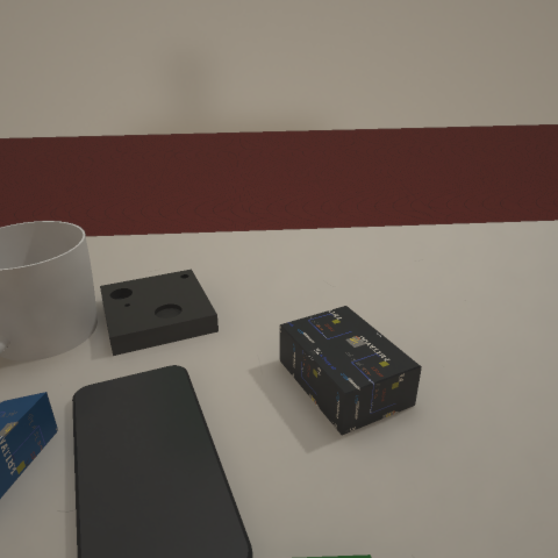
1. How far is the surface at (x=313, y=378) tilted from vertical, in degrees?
0
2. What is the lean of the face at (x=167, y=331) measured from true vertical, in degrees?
1
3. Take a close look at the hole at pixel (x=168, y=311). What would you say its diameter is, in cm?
2
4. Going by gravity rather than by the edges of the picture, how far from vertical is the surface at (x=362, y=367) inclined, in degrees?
90
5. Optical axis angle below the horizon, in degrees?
28
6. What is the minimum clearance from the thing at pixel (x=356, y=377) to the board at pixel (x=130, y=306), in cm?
6
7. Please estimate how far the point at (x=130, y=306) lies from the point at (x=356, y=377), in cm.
20
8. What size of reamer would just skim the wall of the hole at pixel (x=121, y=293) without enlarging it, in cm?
2
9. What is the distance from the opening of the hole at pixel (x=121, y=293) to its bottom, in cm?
1
